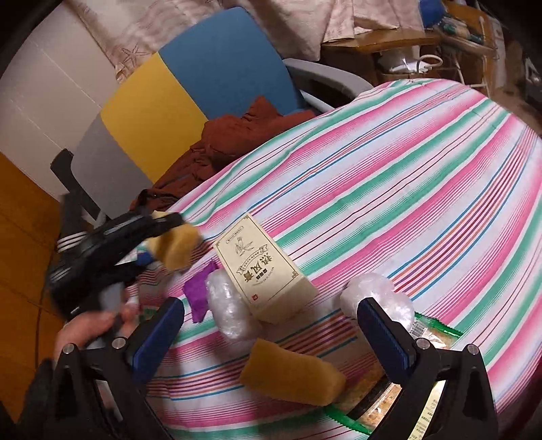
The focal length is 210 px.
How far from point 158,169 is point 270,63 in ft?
2.104

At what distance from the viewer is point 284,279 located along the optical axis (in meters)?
0.159

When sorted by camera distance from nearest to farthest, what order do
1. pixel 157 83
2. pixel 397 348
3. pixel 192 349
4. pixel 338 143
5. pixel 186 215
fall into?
pixel 397 348 → pixel 192 349 → pixel 338 143 → pixel 186 215 → pixel 157 83

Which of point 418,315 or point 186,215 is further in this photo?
point 186,215

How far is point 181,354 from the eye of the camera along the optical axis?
218mm

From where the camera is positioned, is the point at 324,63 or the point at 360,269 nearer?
the point at 360,269

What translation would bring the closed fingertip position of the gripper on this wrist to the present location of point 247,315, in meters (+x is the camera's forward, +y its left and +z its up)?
(0.051, 0.022, -0.035)

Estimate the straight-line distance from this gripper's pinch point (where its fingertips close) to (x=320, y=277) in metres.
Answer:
0.083

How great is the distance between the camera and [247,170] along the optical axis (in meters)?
0.313

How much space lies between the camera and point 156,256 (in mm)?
240

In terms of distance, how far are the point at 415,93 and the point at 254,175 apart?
34.1 centimetres

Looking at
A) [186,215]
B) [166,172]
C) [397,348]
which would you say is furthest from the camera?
[166,172]

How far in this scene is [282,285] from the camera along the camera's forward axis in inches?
6.22

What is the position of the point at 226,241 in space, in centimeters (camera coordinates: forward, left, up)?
(20.6, 4.3, -0.4)

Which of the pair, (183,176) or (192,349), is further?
(183,176)

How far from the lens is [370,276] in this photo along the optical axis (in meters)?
0.155

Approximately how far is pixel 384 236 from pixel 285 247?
106 mm

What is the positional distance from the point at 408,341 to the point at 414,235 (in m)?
0.141

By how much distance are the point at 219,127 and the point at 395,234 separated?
1.182 ft

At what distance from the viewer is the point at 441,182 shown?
172 millimetres

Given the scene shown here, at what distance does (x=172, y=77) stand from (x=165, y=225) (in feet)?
2.402

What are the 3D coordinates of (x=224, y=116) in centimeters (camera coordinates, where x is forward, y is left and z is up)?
(36.5, 9.2, 24.6)

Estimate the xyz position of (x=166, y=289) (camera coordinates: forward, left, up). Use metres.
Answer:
(0.279, 0.154, -0.078)

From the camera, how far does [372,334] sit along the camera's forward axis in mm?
86

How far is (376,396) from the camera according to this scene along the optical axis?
105 mm

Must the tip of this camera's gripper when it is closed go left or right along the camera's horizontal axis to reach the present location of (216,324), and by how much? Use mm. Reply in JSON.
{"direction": "left", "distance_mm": 52}

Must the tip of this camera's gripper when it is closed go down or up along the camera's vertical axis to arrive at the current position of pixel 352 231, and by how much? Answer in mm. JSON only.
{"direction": "up", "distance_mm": 43}
